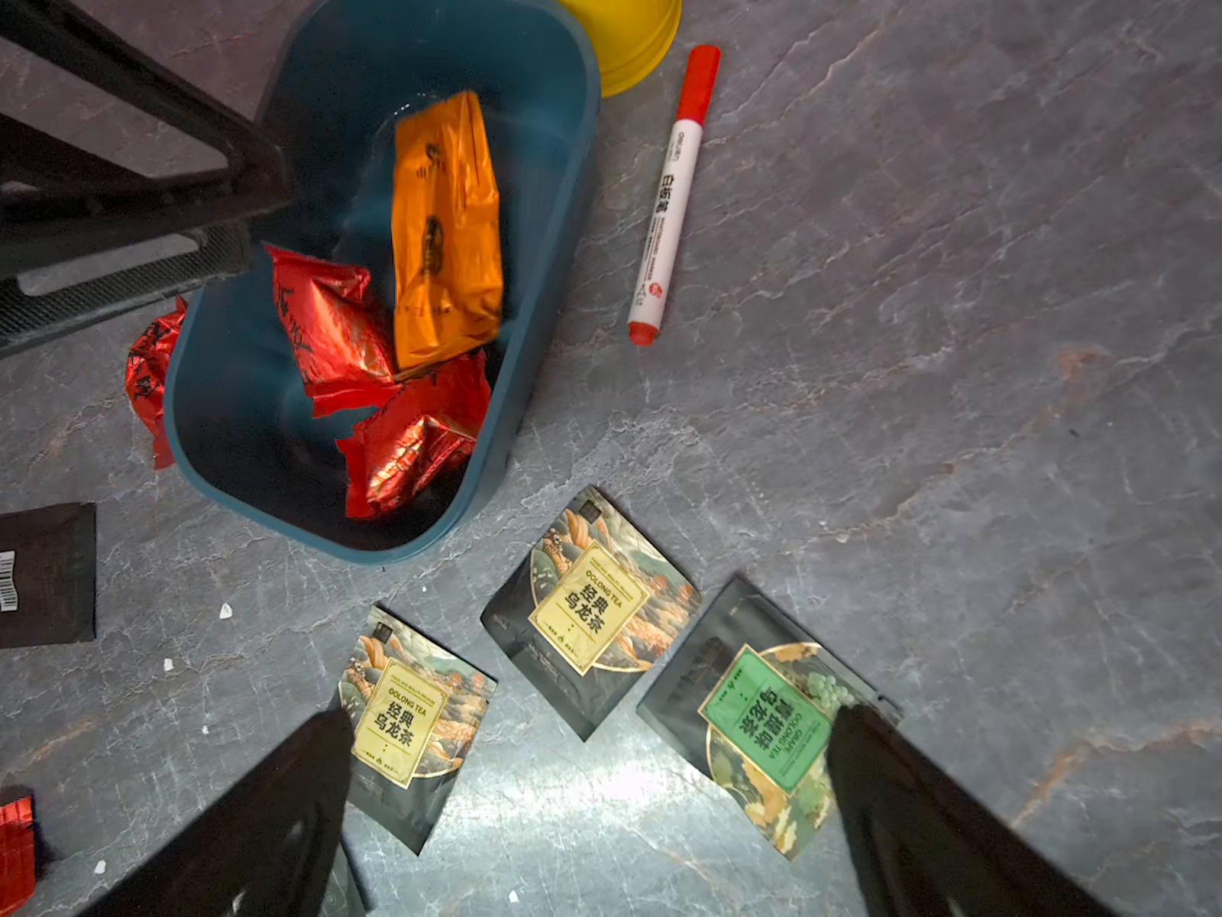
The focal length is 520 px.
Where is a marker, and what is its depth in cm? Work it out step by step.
Pixel: (646, 316)
Edge pixels: (639, 346), (706, 45)
Apparent size = √((706 - 639)² + (346 - 45)²) = 308 px
Physical size ≈ 14.6 cm
Depth = focal length · physical size / apparent size = 520 · 14.6 / 308 = 24.6 cm
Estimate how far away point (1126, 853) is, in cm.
21.2
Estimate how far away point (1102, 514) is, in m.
0.224
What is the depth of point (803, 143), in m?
0.263
